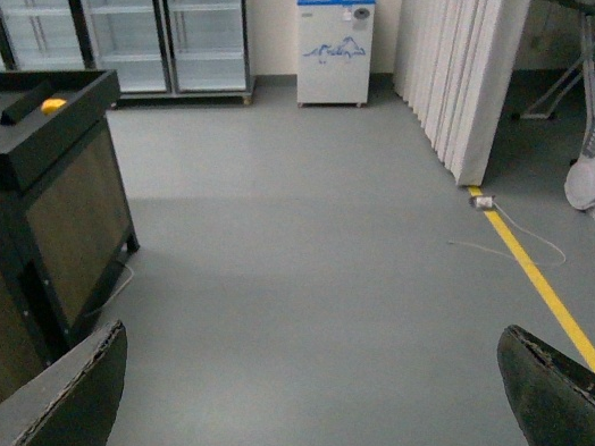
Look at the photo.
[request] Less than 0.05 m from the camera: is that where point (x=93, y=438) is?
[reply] No.
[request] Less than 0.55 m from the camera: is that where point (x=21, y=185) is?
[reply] No.
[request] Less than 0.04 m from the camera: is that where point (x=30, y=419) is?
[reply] No.
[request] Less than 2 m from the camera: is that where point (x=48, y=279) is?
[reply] Yes.
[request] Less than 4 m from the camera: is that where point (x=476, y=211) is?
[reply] Yes.
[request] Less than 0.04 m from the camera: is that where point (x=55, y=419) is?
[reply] No.
